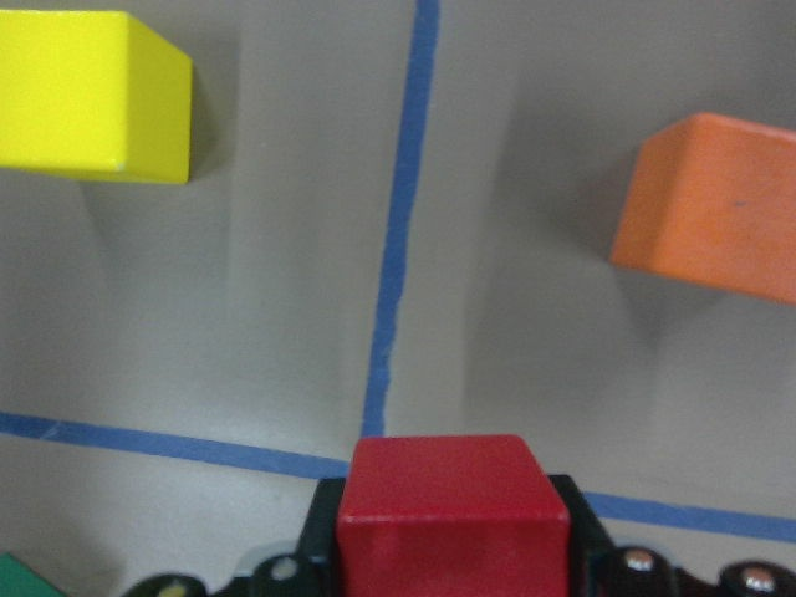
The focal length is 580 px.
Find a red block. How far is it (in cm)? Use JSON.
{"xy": [445, 516], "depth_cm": 12.5}
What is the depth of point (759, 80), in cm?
21.1
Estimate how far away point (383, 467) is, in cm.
14.8
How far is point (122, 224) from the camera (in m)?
0.23
